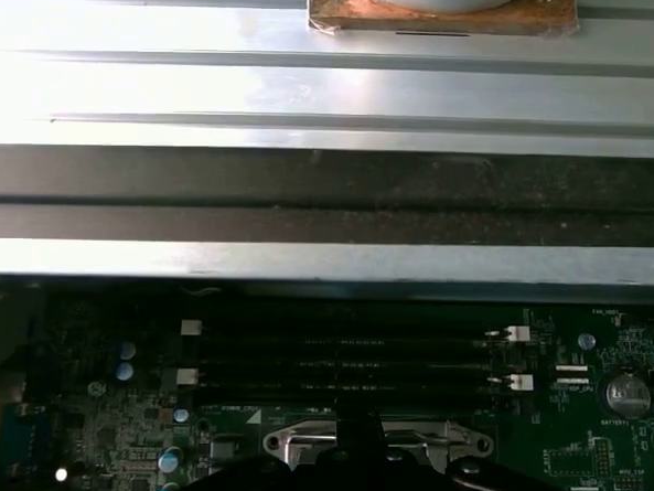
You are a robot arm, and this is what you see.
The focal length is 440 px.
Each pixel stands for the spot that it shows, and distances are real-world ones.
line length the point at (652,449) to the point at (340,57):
25.5 cm
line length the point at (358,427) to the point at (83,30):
27.4 cm
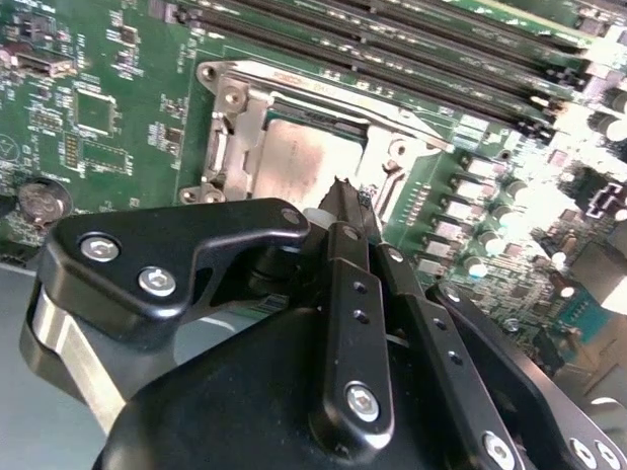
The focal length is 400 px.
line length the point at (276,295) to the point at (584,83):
12.8 cm
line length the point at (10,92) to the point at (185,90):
7.5 cm
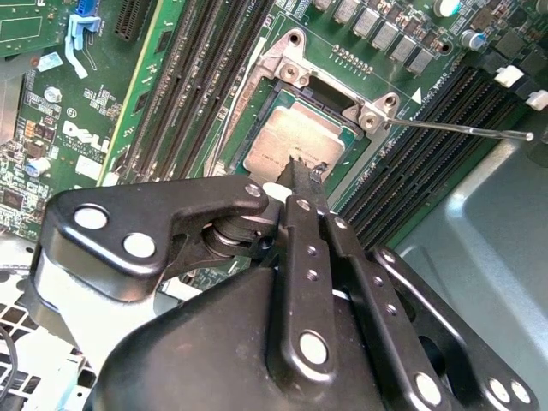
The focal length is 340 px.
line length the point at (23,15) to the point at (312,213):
11.9 cm
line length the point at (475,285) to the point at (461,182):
6.3 cm
